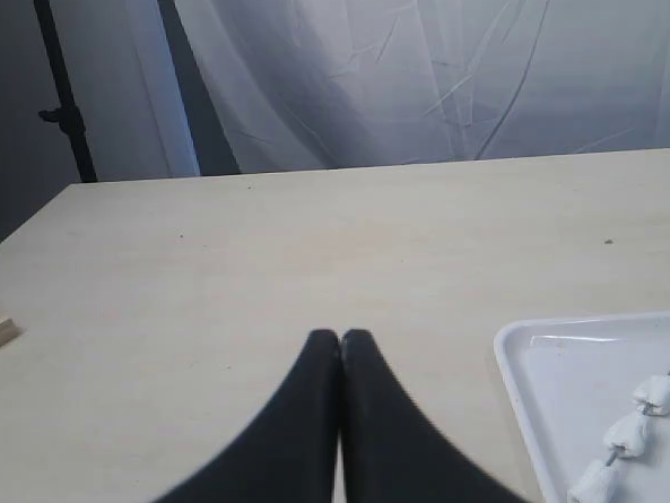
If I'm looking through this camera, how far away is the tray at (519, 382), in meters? 0.354 m from the camera.
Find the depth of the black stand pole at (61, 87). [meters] 0.788 m or so.
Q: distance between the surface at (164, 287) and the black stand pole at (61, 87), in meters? Best guess: 0.460 m.
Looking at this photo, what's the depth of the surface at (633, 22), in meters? I'd say 0.712 m.
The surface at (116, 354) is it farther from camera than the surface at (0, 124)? No.
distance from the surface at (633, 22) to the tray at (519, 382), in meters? The distance is about 0.588 m.
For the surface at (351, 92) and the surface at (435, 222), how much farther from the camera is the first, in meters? It's 0.271 m farther away.
